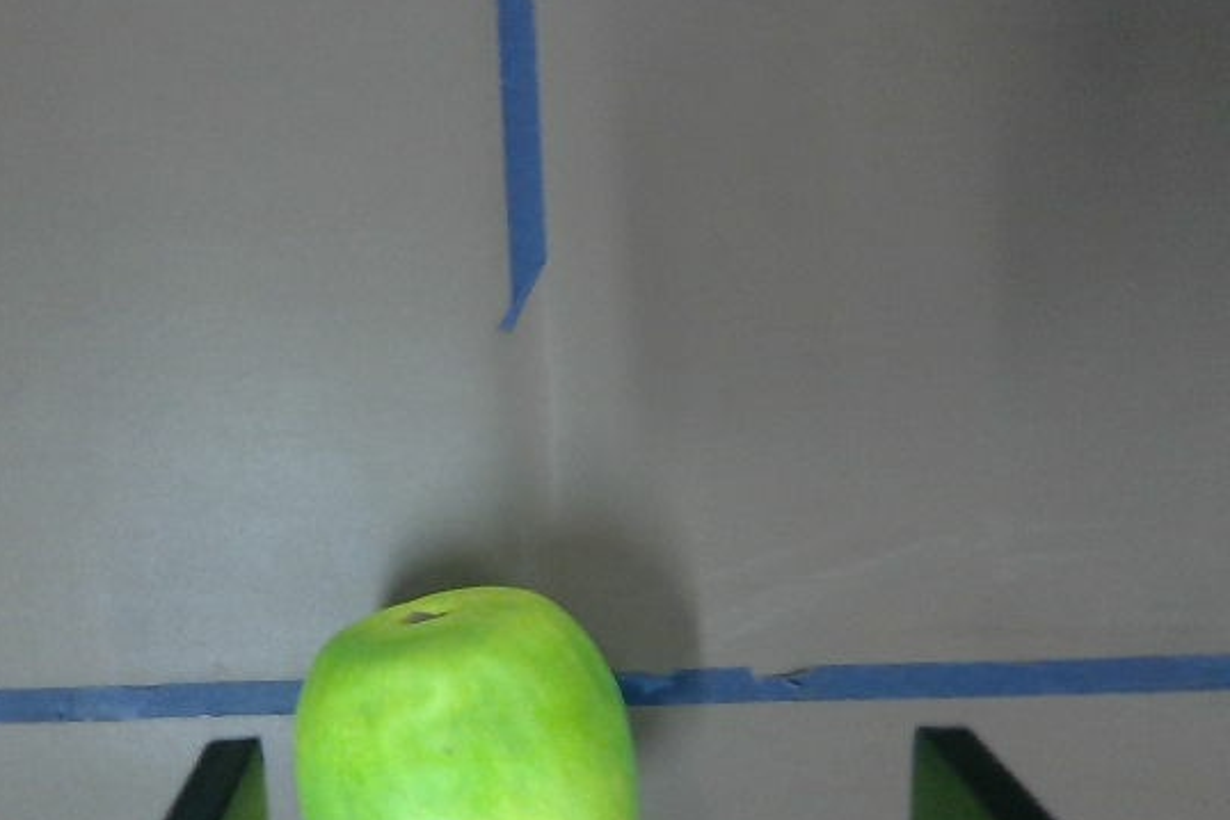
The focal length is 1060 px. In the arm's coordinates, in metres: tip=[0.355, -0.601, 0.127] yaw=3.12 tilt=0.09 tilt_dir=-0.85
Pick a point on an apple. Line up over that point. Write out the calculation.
Apple: at (465, 752)
Going straight down, the gripper lands at: (582, 573)
Gap right in the picture ≈ -0.026 m
Gap up in the picture ≈ -0.028 m
Picture right, in the arm's axes = (cos(yaw), sin(yaw)) = (cos(3.12), sin(3.12)) = (-1.000, 0.022)
Picture up, in the arm's axes = (-sin(yaw), cos(yaw)) = (-0.022, -1.000)
Move = gap right × picture right + gap up × picture up = -0.026 × (-1.000, 0.022) + (-0.028) × (-0.022, -1.000) = (0.027, 0.027) m
Target = tip + move = (0.355, -0.601) + (0.027, 0.027) = (0.382, -0.574) m
Distance to move = √(0.027² + 0.027²) = 0.038 m
Already lined up (within 0.02 m)? 0.038 ≥ 0.02, so no
